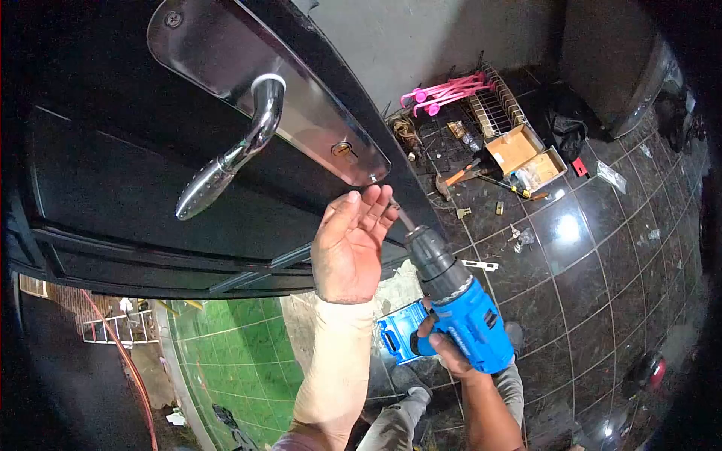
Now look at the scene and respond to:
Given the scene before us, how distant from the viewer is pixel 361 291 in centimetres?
23.6

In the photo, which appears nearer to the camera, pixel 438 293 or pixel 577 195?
pixel 438 293

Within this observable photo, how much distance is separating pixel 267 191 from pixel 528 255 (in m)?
1.043

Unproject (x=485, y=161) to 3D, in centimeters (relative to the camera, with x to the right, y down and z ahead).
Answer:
(58.8, -32.1, 97.2)

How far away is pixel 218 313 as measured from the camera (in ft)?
5.140

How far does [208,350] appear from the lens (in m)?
1.623

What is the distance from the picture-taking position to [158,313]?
185.1cm

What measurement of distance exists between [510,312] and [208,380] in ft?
8.545

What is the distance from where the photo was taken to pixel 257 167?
0.294 m

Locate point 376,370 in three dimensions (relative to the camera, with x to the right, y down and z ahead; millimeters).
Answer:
(75, 767, 1083)

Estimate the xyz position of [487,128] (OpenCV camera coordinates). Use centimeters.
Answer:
(61.7, -49.2, 94.5)

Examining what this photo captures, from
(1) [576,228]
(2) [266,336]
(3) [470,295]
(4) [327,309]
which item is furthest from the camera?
(2) [266,336]

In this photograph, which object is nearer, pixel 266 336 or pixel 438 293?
pixel 438 293

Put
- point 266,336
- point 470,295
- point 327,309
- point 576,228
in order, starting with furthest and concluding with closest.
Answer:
point 266,336, point 576,228, point 327,309, point 470,295

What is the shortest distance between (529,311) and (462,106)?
1055 millimetres

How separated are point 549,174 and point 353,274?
1.126 metres

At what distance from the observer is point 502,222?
0.916 metres

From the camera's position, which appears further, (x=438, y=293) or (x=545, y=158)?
(x=545, y=158)

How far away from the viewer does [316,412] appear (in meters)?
0.228

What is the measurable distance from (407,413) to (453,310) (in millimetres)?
681

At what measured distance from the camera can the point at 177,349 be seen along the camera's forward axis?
1844 millimetres

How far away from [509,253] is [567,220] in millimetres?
372

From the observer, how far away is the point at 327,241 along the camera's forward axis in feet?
0.737
